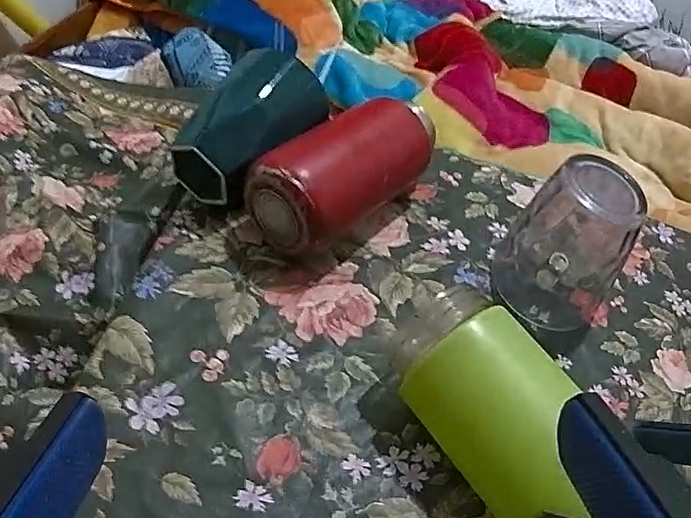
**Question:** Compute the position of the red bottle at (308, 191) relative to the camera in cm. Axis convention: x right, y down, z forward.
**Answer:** (-1.1, -2.6, 26.3)

